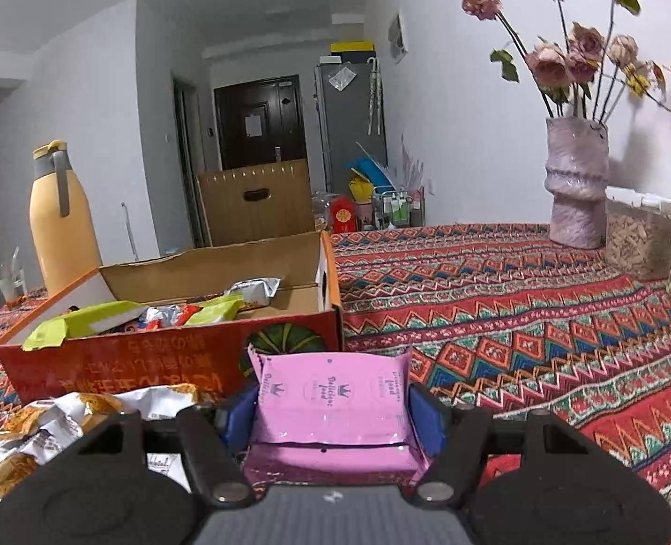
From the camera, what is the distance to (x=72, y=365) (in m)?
0.21

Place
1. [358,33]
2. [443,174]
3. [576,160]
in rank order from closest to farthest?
[576,160] < [443,174] < [358,33]

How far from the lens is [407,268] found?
0.48 meters

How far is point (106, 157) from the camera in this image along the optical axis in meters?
2.35

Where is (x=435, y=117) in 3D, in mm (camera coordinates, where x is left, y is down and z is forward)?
(-513, -813, 1637)

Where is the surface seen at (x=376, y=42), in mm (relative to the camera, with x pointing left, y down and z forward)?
(-358, -2060, 2605)

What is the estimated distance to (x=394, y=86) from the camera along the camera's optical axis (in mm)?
2314

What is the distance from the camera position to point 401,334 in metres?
0.31

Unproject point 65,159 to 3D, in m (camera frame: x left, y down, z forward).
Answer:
(0.508, -0.232, 0.490)

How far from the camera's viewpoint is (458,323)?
1.046 ft

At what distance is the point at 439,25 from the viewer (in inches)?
50.15

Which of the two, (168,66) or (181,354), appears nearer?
(181,354)

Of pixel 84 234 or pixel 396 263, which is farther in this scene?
pixel 84 234

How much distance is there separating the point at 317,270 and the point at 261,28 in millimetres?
4475

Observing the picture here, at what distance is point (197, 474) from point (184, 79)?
4.28 meters

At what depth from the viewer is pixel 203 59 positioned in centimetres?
380.6

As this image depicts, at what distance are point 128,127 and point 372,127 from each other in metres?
2.09

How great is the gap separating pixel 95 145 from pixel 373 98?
2.44 metres

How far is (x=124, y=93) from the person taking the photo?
2.21 metres

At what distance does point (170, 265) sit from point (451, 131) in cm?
143.4

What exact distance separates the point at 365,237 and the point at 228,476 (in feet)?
2.01

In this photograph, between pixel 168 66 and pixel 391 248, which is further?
pixel 168 66

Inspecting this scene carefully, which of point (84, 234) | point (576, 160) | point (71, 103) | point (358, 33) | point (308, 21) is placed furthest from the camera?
point (308, 21)
